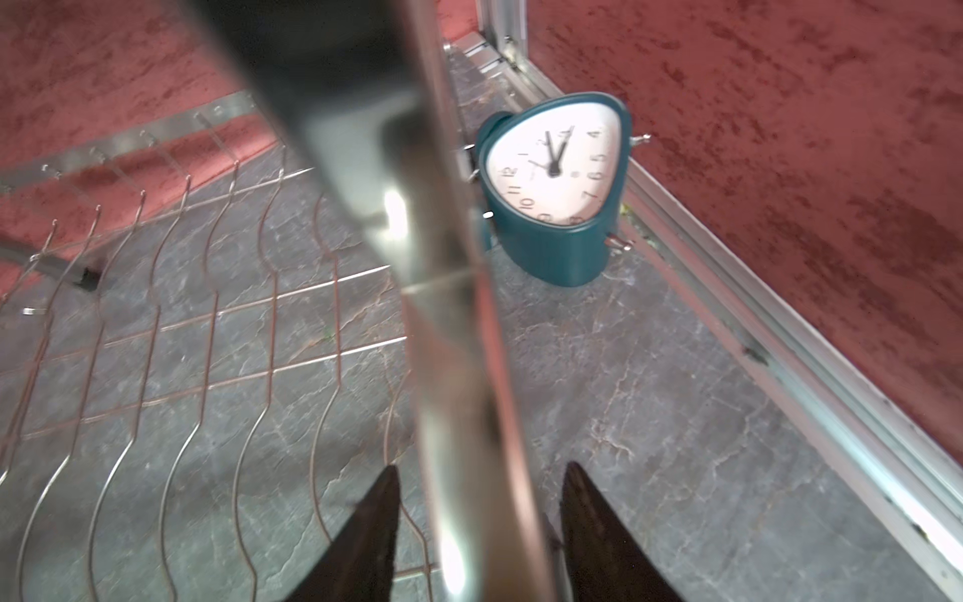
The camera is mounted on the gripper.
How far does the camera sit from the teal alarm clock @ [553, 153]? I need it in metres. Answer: Somewhere near 0.17 metres.
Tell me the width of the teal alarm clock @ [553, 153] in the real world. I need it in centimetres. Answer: Roughly 6 centimetres.
